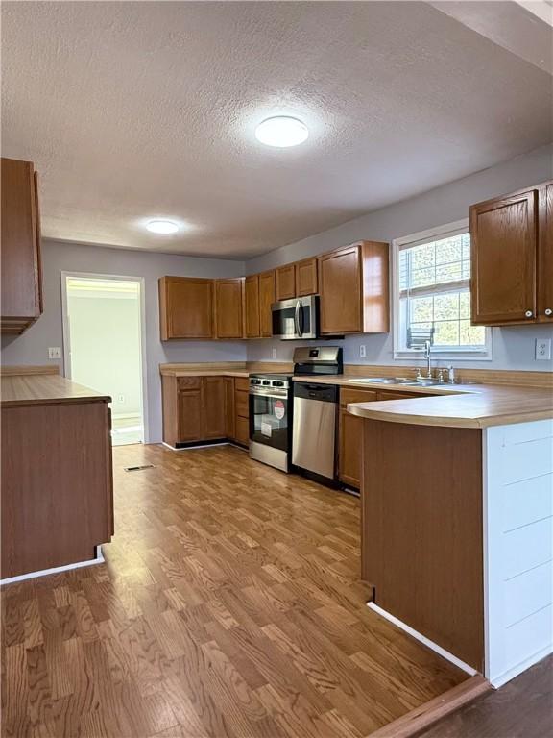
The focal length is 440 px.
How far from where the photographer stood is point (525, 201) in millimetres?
2477

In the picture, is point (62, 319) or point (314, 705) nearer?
point (314, 705)

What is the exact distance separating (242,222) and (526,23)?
326 centimetres

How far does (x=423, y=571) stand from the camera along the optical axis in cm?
171

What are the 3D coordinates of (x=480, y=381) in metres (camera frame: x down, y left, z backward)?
(0.09, -1.44, -3.13)

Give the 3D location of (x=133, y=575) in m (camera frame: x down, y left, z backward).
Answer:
(1.05, 0.73, -2.27)

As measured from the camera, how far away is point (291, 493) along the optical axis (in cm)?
355

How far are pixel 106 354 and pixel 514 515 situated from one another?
727cm

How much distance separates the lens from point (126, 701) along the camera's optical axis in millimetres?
1421

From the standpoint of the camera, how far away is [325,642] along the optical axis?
1.71 metres

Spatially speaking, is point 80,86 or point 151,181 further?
point 151,181

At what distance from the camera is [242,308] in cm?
577

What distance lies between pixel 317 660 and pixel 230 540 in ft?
3.72

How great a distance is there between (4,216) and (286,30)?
1.51m

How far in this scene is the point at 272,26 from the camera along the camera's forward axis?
1694 millimetres

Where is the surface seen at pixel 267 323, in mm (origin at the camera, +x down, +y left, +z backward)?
(-545, 109, -5301)

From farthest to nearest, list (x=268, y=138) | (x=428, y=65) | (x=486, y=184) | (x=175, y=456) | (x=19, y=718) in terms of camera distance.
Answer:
1. (x=175, y=456)
2. (x=486, y=184)
3. (x=268, y=138)
4. (x=428, y=65)
5. (x=19, y=718)

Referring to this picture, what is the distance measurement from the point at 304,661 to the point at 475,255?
2.41m

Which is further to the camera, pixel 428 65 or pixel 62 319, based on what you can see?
pixel 62 319

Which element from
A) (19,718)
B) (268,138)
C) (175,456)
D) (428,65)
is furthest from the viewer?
(175,456)

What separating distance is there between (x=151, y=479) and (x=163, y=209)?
94.2 inches

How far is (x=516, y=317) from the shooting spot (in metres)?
2.56

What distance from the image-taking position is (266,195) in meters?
3.59
